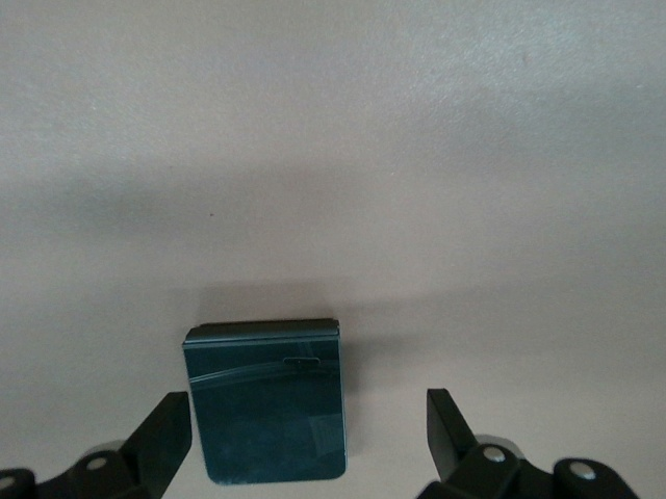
What's the straight distance from point (x=19, y=274) over to the glossy black phone at (x=265, y=405)? Approximately 13.2cm.
If I'm looking through this camera, how far away is point (x=413, y=320)? Approximately 19.8cm.
How far off is point (x=476, y=403) from whoever took this picture? Approximately 21.2cm.
Find the distance between the glossy black phone at (x=265, y=405) and the camera. Approximately 19.2cm.
Find the distance between point (x=214, y=303) and point (x=414, y=67). Approximately 13.9cm.
What's the z-distance of point (x=414, y=67) from the camera? Approximately 16.6cm.
What distance is point (x=295, y=441) from the camera at? Approximately 19.7cm.
Estimate depth: point (x=214, y=303). Approximately 19.4cm.
